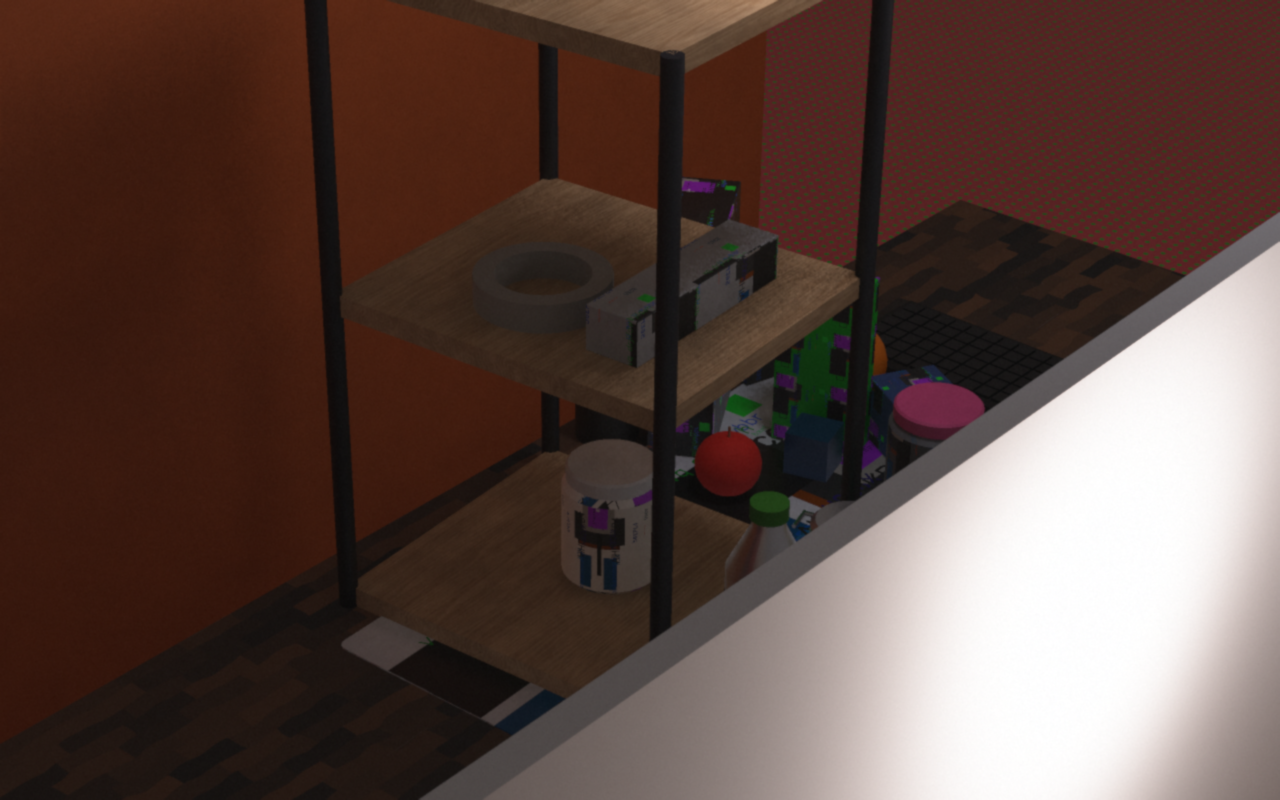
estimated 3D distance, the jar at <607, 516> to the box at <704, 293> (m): 0.2
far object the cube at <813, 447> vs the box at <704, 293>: cube
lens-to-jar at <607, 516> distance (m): 1.9
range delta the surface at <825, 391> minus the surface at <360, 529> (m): -0.4
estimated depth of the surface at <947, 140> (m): 4.5
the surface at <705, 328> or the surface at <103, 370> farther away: surface at <103, 370>
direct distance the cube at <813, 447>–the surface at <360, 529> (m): 0.6
